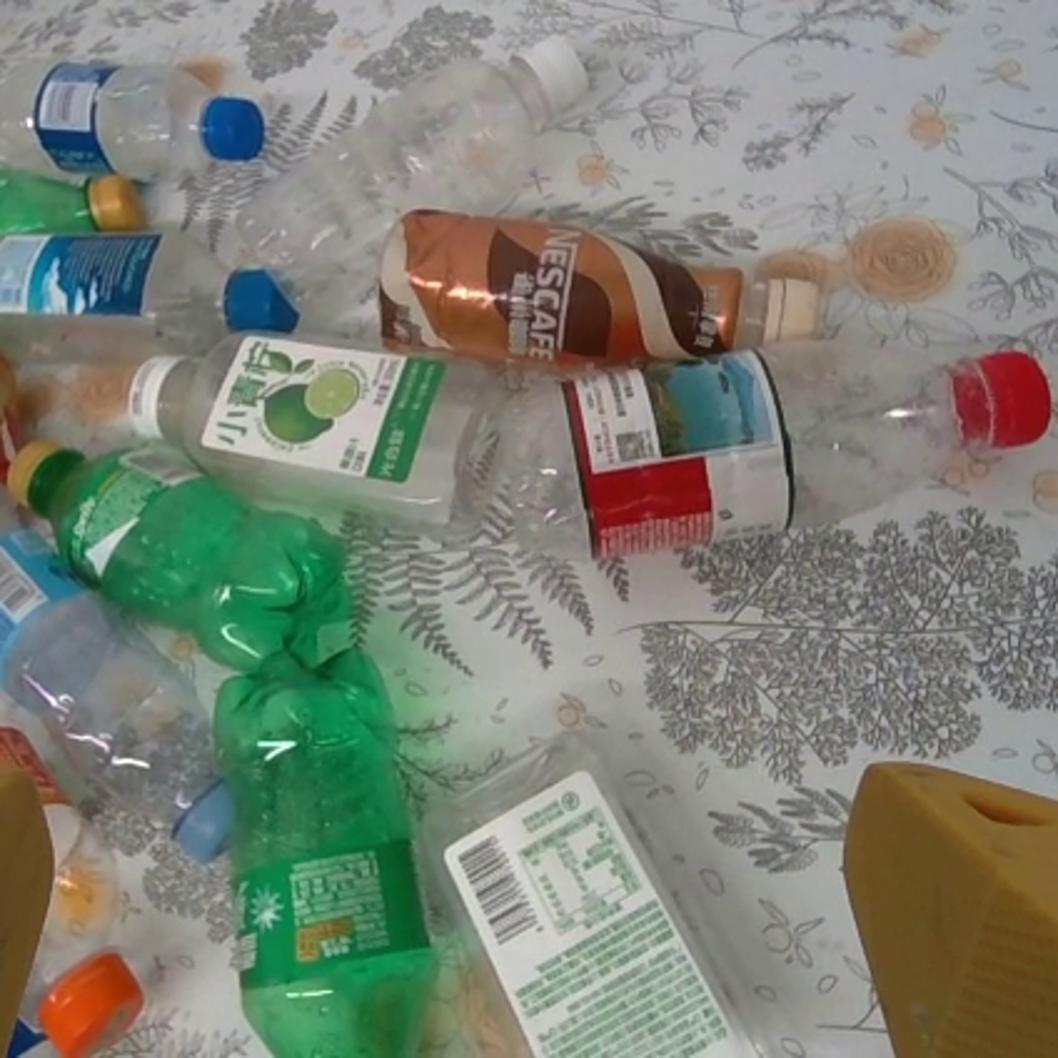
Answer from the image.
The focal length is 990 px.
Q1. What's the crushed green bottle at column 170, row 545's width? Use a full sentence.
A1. The crushed green bottle at column 170, row 545 is approximately 5.7 centimetres in width.

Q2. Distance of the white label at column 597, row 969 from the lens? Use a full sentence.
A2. From the lens, the white label at column 597, row 969 is about 27.6 centimetres away.

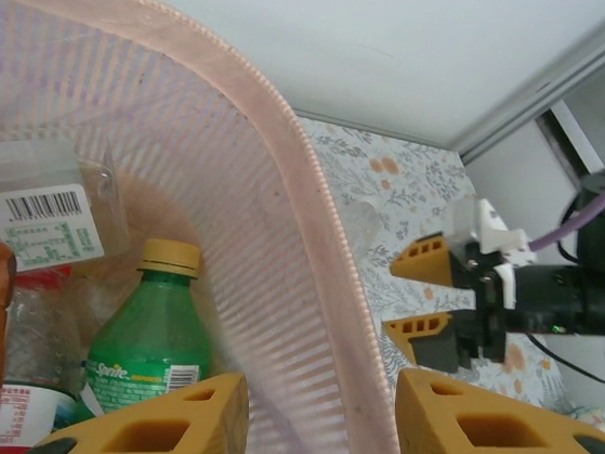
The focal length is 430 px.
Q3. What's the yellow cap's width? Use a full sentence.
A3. The yellow cap is approximately 1.6 centimetres in width.

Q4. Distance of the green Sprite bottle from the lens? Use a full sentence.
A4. From the lens, the green Sprite bottle is about 20.6 centimetres away.

